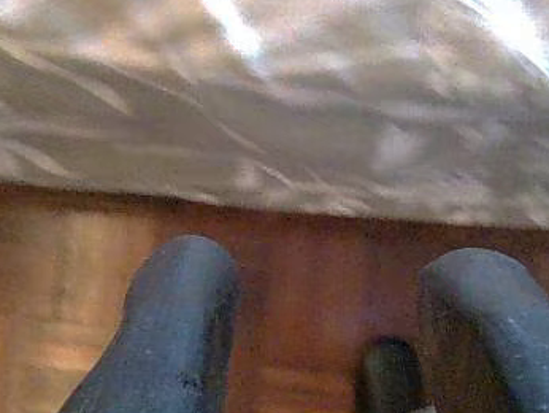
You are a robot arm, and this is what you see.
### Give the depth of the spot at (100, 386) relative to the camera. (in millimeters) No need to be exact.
65

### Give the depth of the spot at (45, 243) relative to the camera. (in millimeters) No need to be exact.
678

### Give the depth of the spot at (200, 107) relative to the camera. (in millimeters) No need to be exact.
358

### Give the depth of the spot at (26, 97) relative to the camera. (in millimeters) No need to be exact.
365

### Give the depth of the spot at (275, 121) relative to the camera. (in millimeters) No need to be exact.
369

